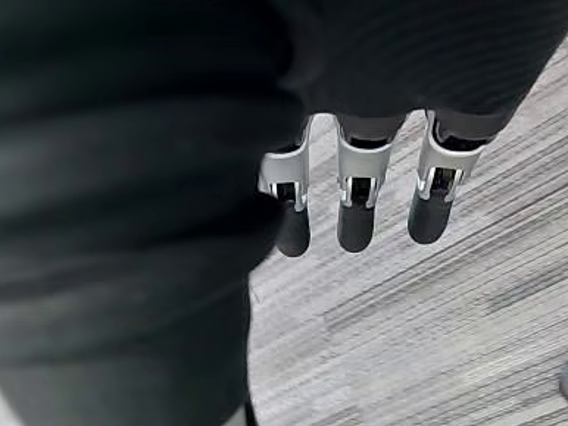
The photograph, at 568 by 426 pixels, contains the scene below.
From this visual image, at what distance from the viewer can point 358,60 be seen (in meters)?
0.075

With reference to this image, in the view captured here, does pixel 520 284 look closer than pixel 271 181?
No

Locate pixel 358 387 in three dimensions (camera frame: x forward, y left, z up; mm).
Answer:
(601, -106, -249)

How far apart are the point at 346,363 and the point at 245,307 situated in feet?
1.959

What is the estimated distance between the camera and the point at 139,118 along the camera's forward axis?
48 mm

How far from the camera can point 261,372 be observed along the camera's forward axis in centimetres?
69.0

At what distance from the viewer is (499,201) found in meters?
0.568

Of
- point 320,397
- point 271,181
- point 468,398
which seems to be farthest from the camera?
point 320,397

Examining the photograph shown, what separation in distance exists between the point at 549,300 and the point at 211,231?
572mm

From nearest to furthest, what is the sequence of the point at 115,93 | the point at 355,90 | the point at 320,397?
the point at 115,93 < the point at 355,90 < the point at 320,397

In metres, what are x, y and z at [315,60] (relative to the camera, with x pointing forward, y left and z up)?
(0.068, -0.005, 0.022)

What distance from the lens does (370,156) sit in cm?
14.7

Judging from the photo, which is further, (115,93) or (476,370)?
(476,370)

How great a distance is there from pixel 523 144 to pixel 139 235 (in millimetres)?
623

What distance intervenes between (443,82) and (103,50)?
59 millimetres

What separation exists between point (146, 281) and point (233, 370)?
0.021 metres

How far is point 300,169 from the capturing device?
0.149m

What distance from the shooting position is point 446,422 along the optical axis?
0.532 metres

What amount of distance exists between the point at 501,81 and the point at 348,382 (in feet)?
1.946

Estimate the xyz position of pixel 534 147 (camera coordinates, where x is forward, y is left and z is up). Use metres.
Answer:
(0.564, -0.324, 0.084)

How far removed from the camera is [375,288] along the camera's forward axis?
62.5 cm

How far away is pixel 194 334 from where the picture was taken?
58 mm

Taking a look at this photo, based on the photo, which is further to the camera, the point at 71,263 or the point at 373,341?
the point at 373,341
